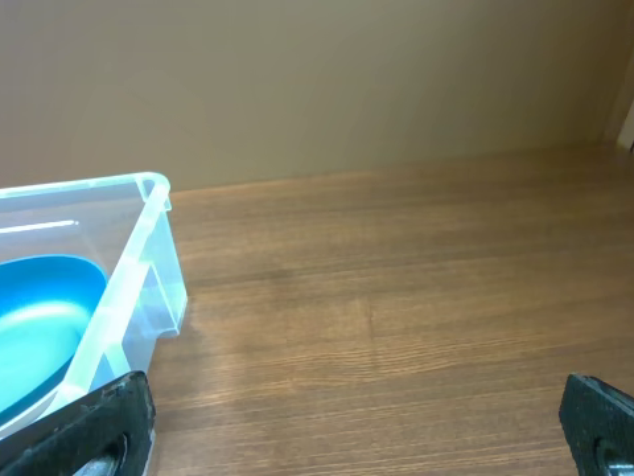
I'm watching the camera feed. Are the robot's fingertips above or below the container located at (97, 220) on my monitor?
The robot's fingertips appear below the container located at (97, 220) in the camera image.
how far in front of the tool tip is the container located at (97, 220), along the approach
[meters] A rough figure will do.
0.31 meters in the pointing direction.
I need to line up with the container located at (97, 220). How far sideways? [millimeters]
It's 267 millimeters to the left.
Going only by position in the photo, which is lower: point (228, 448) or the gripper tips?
Point (228, 448) is lower in the photo.
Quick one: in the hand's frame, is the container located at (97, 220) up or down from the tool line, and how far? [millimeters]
Go 87 millimeters down.
